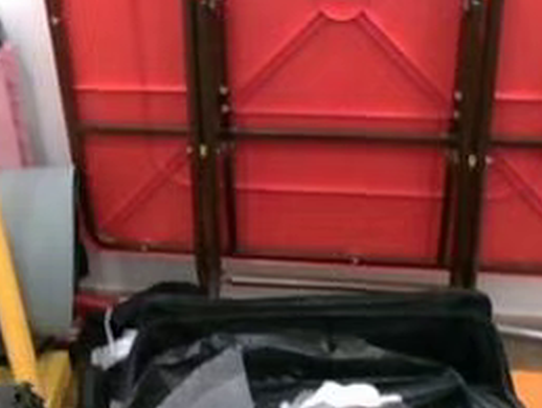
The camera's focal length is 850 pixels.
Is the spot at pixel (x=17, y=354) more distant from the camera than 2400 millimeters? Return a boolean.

false

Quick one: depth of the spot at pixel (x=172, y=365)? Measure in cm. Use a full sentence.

The spot at pixel (x=172, y=365) has a depth from the camera of 109.4 centimeters.

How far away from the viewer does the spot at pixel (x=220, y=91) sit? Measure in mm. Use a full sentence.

The spot at pixel (x=220, y=91) lies at roughly 1266 millimeters from the camera.

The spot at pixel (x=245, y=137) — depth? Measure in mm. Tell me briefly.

The depth of the spot at pixel (x=245, y=137) is 1320 millimeters.

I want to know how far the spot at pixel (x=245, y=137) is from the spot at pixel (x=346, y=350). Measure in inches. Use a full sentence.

The distance separating the spot at pixel (x=245, y=137) and the spot at pixel (x=346, y=350) is roughly 15.7 inches.

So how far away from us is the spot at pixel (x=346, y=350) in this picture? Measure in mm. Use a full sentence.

The camera sees the spot at pixel (x=346, y=350) at a depth of 1080 millimeters.

